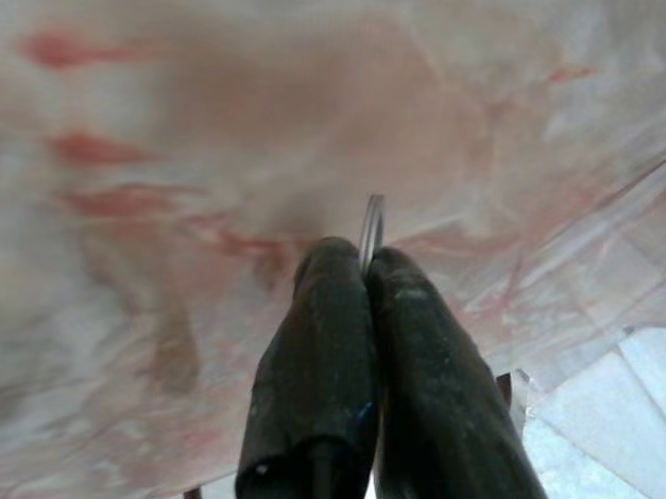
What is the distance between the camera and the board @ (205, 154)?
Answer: About 10.8 cm
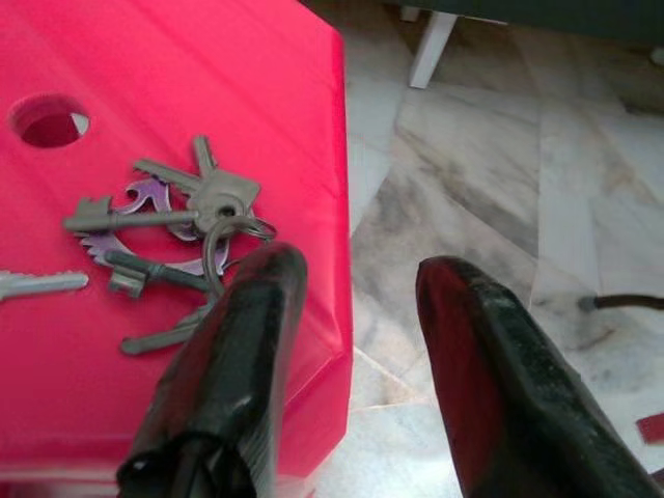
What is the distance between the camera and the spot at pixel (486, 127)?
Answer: About 89.4 cm
